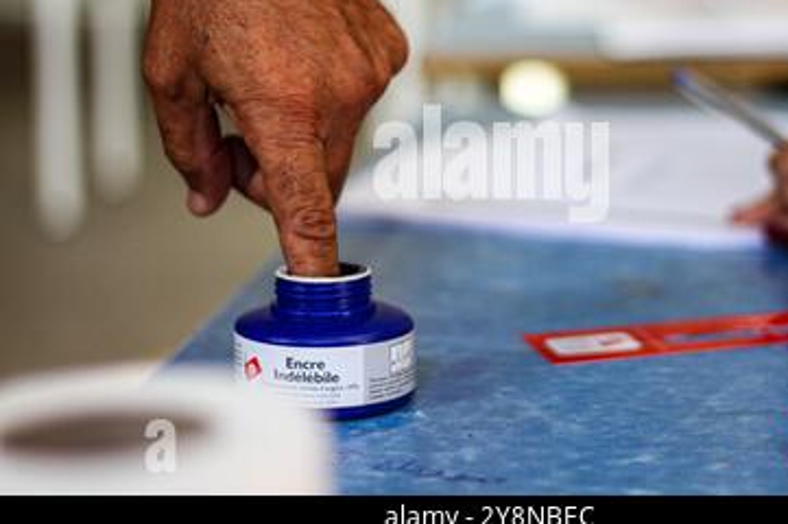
Where along the depth axis is the spot at pixel (308, 287), counting from the camera?
[A] 54 centimetres
[B] 81 centimetres
-> [B] 81 centimetres
What's the z-distance of the blue pen at (773, 136) from the camera?
[A] 116 centimetres
[B] 16 centimetres
[C] 31 centimetres
[D] 60 centimetres
-> [A] 116 centimetres
Kindly provide the distance between the blue pen at (773, 136) and the ink bottle at (328, 346).
[A] 25 centimetres
[B] 15 centimetres
[C] 42 centimetres
-> [C] 42 centimetres
From the camera, how far is the ink bottle at (328, 346)?
[A] 26 centimetres
[B] 80 centimetres
[C] 38 centimetres
[D] 55 centimetres
-> [B] 80 centimetres
The spot at pixel (634, 354) and the spot at pixel (317, 372): distance?
[A] 66 centimetres
[B] 8 centimetres
[C] 16 centimetres
[D] 32 centimetres
-> [C] 16 centimetres
Need to know the nearer one: the spot at pixel (317, 372) or the spot at pixel (771, 337).
[A] the spot at pixel (771, 337)
[B] the spot at pixel (317, 372)
-> [B] the spot at pixel (317, 372)
